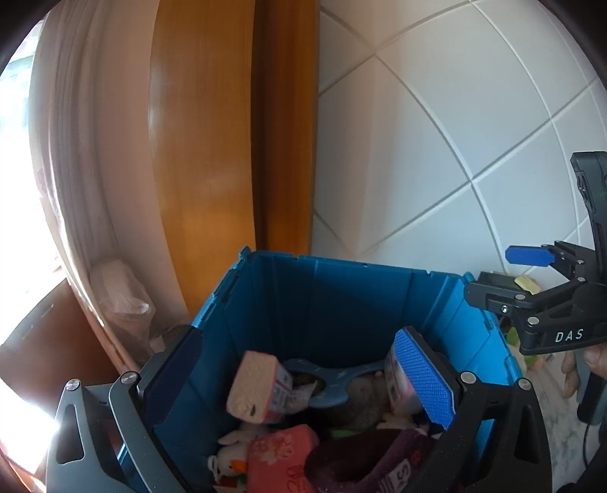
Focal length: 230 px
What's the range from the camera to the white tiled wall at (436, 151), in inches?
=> I'd estimate 18.9 in.
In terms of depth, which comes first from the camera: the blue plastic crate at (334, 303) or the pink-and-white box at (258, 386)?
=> the pink-and-white box
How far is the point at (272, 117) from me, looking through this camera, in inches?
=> About 17.3 in from the camera.
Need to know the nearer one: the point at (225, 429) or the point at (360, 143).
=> The point at (225, 429) is nearer.
